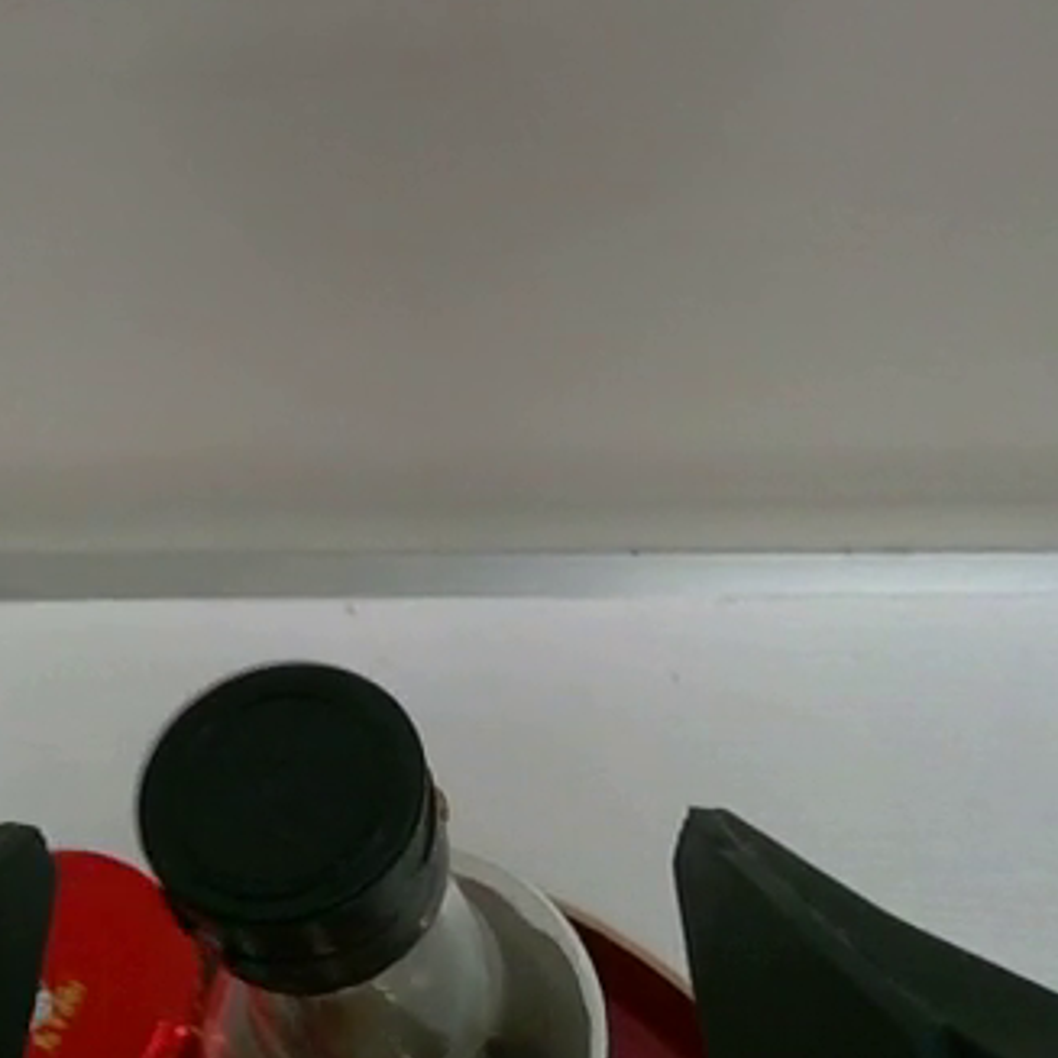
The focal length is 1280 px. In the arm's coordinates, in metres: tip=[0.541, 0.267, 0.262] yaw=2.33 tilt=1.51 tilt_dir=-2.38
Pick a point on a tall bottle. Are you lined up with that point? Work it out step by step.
Tall bottle: pixel (409, 1033)
Going straight down, the gripper lands at: (360, 845)
Error right in the image: about 0.001 m
Error up in the image: about -0.012 m
Image right, in the arm's axes = (cos(yaw), sin(yaw)) = (cos(2.33), sin(2.33)) = (-0.688, 0.725)
Image up, in the arm's axes = (-sin(yaw), cos(yaw)) = (-0.725, -0.688)
Move = error right * image right + error up * image up = 0.001 * (-0.688, 0.725) + (-0.012) * (-0.725, -0.688) = (0.008, 0.009) m
Target = tip + move = (0.541, 0.267) + (0.008, 0.009) = (0.549, 0.276) m
Length of the move = sqrt(0.008^2 + 0.009^2) = 0.012 m
Lined up (within 0.02 m)? 0.012 < 0.02, so yes
